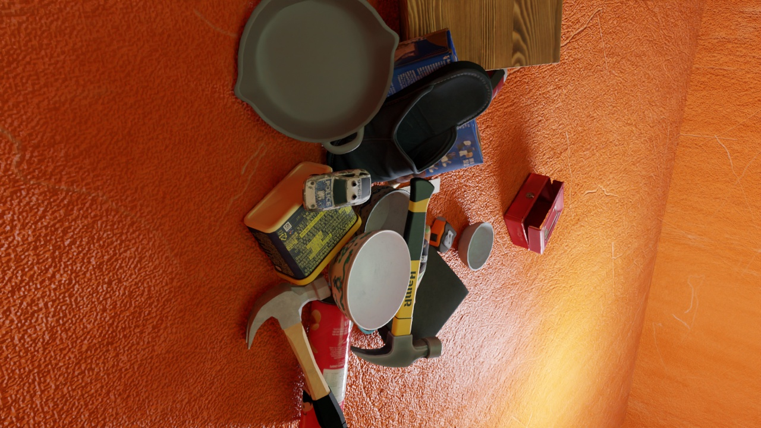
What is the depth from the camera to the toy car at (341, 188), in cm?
70.3
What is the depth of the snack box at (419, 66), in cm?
80.0
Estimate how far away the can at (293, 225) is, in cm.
74.4
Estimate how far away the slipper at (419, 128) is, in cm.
73.4
